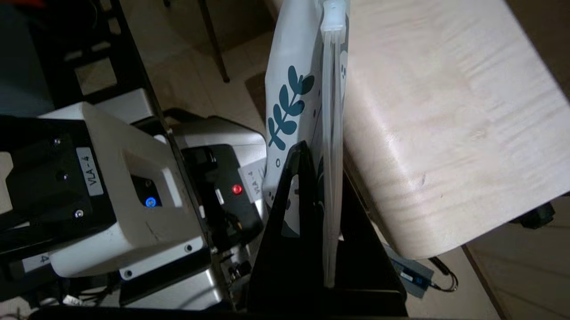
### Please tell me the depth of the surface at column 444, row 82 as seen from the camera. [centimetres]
The depth is 28.9 centimetres.

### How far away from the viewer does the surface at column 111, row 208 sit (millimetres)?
It's 225 millimetres away.

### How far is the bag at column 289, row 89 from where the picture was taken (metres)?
About 0.129 metres.

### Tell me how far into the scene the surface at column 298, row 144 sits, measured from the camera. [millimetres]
Its depth is about 114 millimetres.

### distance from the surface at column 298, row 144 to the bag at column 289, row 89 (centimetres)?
I get 2.9 centimetres.

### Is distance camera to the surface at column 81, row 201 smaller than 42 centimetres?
Yep

